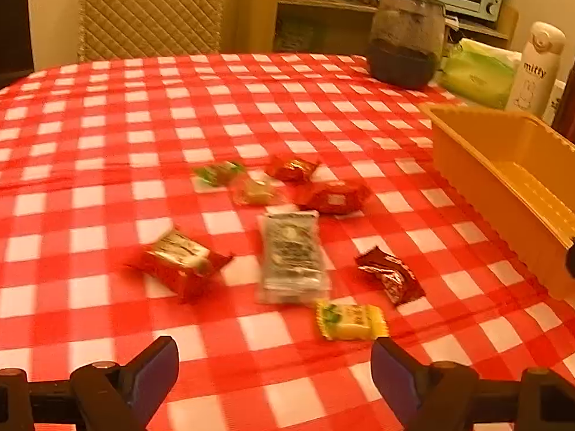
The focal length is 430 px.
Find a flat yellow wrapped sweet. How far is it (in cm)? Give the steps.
Pixel: (352, 321)
Opposite edges: (351, 340), (352, 303)
Apparent size = √((352 − 351)² + (340 − 303)²) = 37 px
Real size ≈ 2.4 cm
Depth = focal length × real size ÷ apparent size = 430 × 2.4 ÷ 37 = 27.9 cm
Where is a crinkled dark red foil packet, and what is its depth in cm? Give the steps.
Pixel: (387, 274)
Opposite edges: (367, 251), (414, 300)
Apparent size = √((414 − 367)² + (300 − 251)²) = 68 px
Real size ≈ 5.1 cm
Depth = focal length × real size ÷ apparent size = 430 × 5.1 ÷ 68 = 32.2 cm
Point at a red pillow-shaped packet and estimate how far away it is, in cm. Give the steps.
Pixel: (182, 262)
Opposite edges: (166, 285), (192, 239)
Apparent size = √((192 − 166)² + (285 − 239)²) = 53 px
Real size ≈ 3.5 cm
Depth = focal length × real size ÷ apparent size = 430 × 3.5 ÷ 53 = 28.4 cm
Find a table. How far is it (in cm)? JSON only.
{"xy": [57, 196], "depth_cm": 34.8}
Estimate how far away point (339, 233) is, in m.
0.35
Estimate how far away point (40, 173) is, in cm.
37.1
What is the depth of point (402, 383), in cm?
10.8
